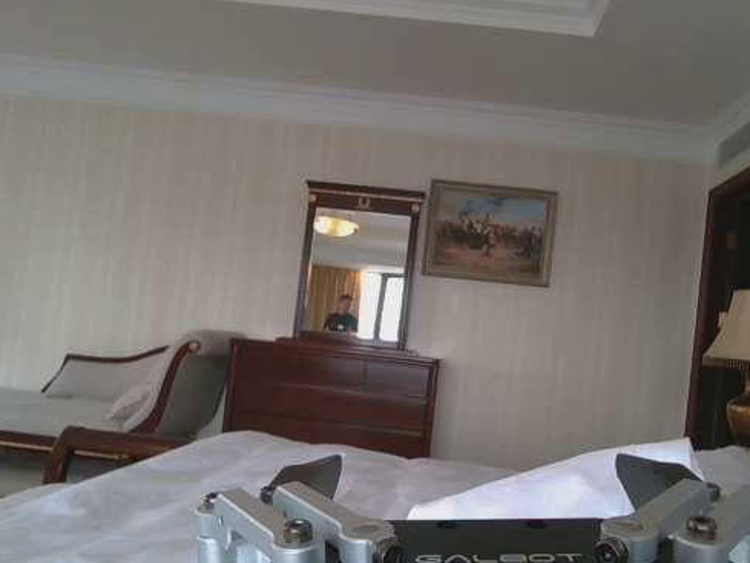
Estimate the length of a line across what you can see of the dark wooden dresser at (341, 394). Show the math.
Physical span ≈ 111.4 cm
Opposite edges: (229, 380), (432, 407)
Span in pixels = sqrt((432 - 229)^2 + (407 - 380)^2) = 205 px
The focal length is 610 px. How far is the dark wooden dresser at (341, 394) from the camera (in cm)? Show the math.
Depth = focal length * physical span / span in pixels = 610 * 111.4 / 205 = 331.5 cm
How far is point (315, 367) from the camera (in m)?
3.27
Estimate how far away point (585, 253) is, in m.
3.73
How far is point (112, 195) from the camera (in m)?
3.76
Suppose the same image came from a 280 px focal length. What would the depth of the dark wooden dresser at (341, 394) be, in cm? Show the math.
Depth = focal length * physical span / span in pixels = 280 * 111.4 / 205 = 152.2 cm
